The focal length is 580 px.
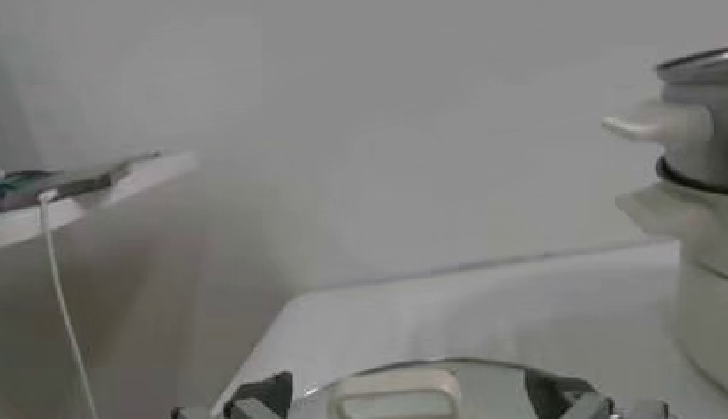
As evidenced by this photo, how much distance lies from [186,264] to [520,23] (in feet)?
1.719

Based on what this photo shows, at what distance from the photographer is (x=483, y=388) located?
0.449 m

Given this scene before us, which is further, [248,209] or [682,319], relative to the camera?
[248,209]

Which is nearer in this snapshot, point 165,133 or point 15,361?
point 165,133

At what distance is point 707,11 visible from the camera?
626 millimetres

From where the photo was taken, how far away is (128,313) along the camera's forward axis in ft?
2.726

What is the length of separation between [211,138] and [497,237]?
38.4 centimetres

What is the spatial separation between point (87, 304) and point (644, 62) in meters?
0.796

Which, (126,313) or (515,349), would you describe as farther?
(126,313)

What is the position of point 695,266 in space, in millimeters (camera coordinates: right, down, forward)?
(228, 39, 389)

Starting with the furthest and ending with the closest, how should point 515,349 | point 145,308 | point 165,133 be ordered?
point 145,308, point 165,133, point 515,349

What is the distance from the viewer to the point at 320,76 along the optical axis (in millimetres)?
714

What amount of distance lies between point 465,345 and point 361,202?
10.54 inches

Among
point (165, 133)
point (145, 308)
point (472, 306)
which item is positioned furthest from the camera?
point (145, 308)

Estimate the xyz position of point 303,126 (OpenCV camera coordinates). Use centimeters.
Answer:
(-7.5, -10.2, 73.0)

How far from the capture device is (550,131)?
684 millimetres

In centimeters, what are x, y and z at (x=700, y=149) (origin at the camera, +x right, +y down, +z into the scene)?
(21.0, -3.7, 35.7)

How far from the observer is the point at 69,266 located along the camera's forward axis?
82.6cm

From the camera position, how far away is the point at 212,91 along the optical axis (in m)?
0.740

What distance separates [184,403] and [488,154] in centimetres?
56.2

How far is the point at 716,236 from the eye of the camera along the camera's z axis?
0.355 meters

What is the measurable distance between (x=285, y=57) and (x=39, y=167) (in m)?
0.379

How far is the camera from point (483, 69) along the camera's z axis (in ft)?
2.235
